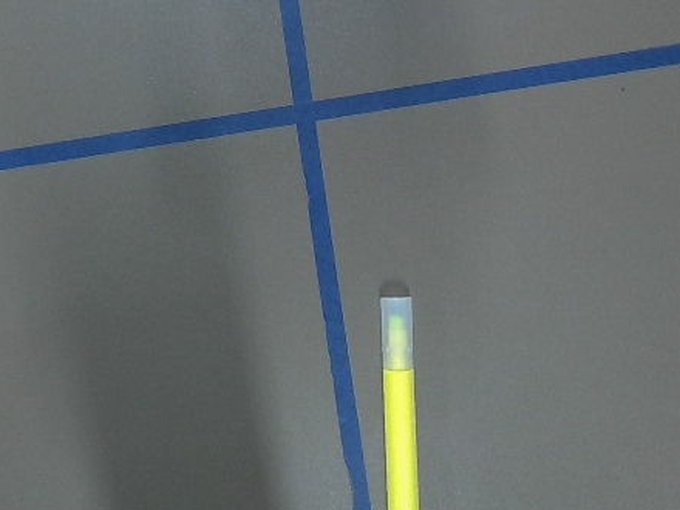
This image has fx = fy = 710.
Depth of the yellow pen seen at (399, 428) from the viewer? That's 361mm.
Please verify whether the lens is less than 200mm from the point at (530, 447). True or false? false
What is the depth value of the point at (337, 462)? 370mm from the camera.
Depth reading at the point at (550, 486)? The point at (550, 486) sits about 371mm away.
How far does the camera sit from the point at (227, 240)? Depth: 368mm.
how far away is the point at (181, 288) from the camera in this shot The point at (181, 288) sits about 368mm away.
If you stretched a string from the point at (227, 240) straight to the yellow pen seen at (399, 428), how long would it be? It's about 129mm.
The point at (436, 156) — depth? It's 366mm away.
